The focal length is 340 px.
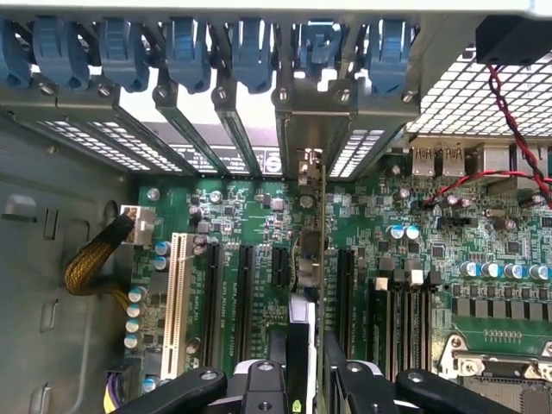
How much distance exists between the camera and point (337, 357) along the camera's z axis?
11.8cm

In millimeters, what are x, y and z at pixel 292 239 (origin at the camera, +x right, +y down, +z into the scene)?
(11, 18, 215)

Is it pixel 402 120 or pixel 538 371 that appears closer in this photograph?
pixel 402 120

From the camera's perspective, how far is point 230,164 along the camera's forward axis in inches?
7.64

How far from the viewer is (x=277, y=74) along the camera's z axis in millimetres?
111

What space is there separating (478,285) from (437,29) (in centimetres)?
16.7

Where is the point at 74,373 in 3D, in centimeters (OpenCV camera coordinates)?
(-10.5, 8.5, 17.6)

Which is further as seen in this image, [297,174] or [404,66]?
[297,174]

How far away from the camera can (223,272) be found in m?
0.21

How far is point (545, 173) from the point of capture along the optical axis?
0.601ft

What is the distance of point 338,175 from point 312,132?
75mm

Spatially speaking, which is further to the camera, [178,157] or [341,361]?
[178,157]

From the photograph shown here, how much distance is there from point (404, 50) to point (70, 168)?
0.516 feet

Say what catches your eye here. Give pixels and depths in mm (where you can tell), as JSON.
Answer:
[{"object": "motherboard", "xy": [251, 216], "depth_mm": 219}, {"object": "gpu", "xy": [320, 259]}]

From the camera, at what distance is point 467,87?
13.1 cm

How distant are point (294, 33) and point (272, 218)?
0.429ft

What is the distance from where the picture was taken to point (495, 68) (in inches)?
3.89

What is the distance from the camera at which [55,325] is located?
161 mm
